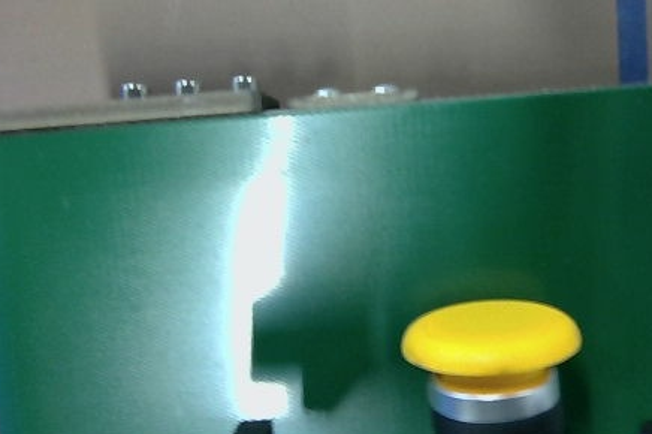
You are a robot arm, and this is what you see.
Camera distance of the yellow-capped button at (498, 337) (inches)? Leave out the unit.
6.2
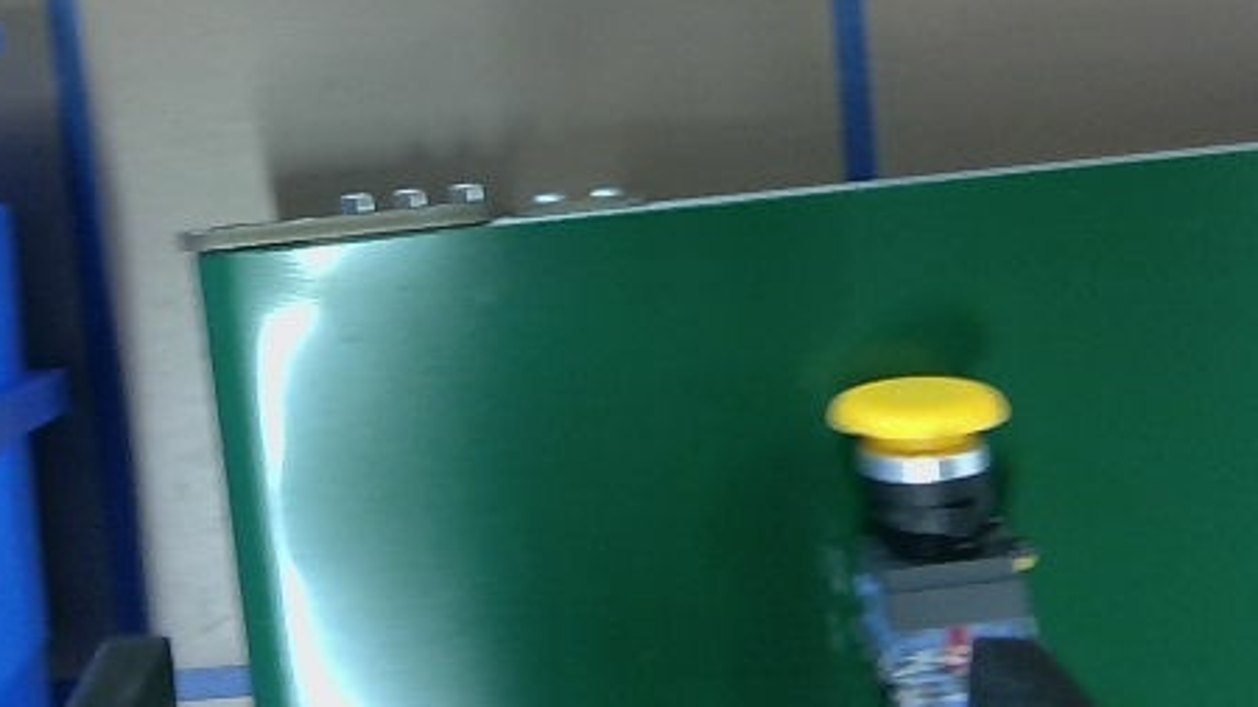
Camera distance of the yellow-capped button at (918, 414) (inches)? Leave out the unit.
12.5
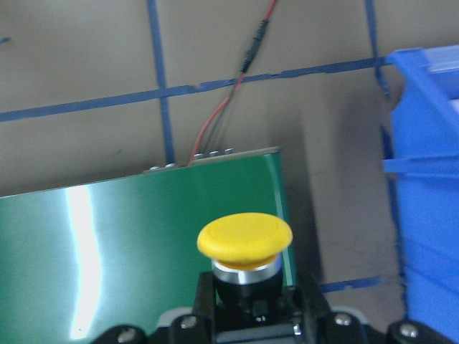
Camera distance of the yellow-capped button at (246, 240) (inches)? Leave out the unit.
5.6
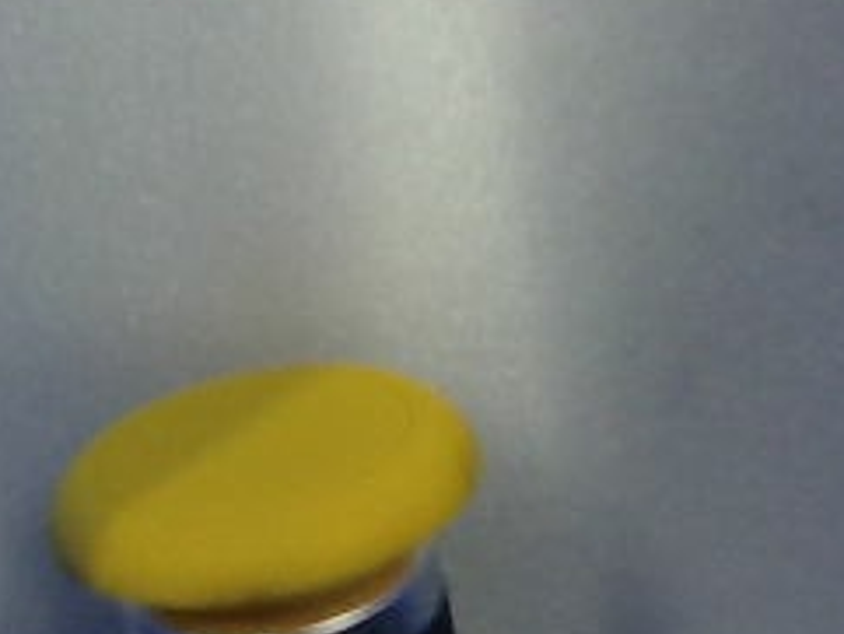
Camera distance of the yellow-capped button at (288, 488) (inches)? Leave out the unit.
5.8
